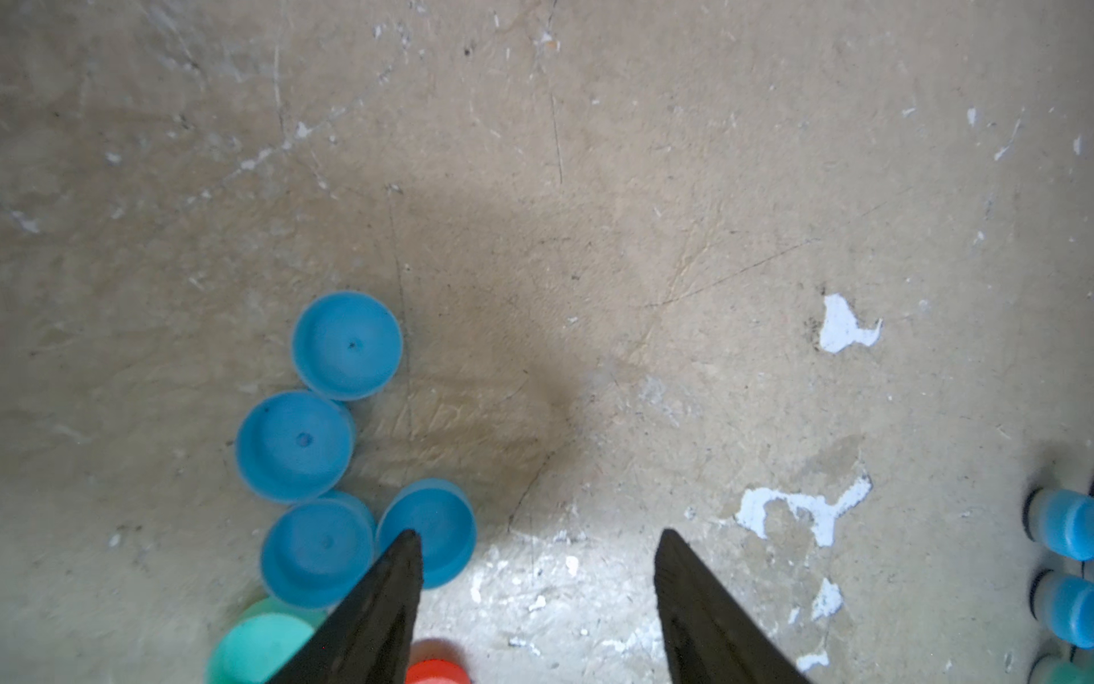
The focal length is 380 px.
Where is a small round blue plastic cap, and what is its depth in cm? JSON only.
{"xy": [347, 338], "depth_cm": 10.3}
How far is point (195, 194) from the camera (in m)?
0.10
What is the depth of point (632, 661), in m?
0.13
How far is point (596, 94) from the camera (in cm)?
12.3
